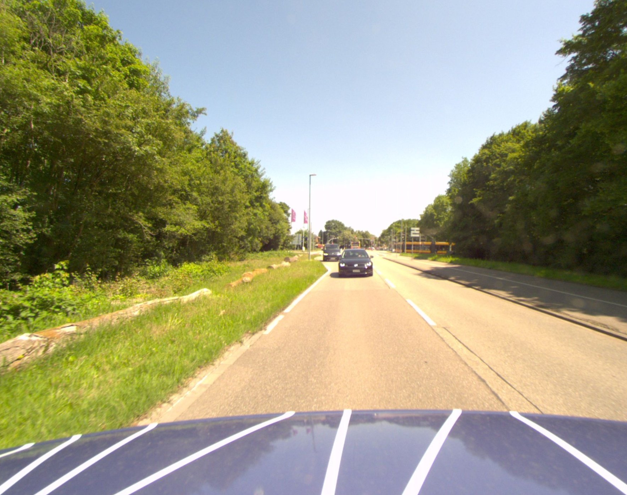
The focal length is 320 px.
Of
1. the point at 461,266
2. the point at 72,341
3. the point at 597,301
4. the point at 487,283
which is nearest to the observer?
the point at 72,341

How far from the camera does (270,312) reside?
7.73 metres

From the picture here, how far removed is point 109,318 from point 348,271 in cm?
1199

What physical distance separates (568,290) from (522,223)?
18.9m

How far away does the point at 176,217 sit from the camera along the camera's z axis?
56.3 feet

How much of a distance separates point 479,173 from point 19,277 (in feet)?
134

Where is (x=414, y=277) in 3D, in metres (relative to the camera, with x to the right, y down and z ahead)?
(5.55, 1.60, 17.07)

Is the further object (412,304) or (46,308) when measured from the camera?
(412,304)

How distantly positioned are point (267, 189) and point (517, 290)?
82.2 ft

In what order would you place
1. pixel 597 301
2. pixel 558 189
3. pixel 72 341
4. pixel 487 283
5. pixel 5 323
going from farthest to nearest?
pixel 558 189
pixel 487 283
pixel 597 301
pixel 5 323
pixel 72 341

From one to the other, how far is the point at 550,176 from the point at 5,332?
24.4m

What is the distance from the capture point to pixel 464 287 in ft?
42.7

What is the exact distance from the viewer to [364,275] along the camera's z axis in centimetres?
1760

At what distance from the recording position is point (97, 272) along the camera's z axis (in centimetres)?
1495

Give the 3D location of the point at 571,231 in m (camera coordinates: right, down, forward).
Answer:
(16.14, -0.98, 18.55)

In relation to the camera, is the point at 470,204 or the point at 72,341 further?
the point at 470,204

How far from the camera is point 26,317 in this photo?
18.7ft

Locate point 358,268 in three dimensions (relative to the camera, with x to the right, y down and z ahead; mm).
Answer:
(2453, 1107, 16793)

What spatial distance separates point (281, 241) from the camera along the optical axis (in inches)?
1839

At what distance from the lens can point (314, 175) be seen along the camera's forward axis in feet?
100

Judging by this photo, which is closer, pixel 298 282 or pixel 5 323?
pixel 5 323

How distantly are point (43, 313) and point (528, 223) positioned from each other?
3081cm

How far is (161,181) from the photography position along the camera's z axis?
14.3m
